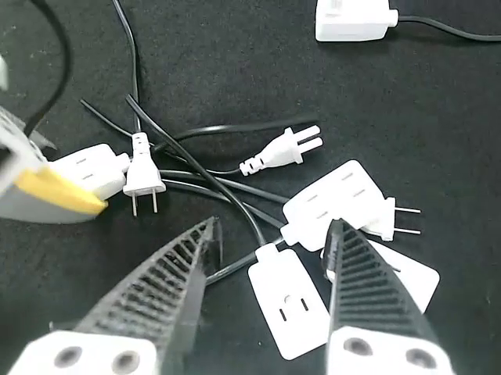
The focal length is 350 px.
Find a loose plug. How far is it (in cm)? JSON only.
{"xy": [283, 148], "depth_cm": 21.4}
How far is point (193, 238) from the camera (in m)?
0.120
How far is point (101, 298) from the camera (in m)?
0.201
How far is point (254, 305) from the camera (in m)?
0.195
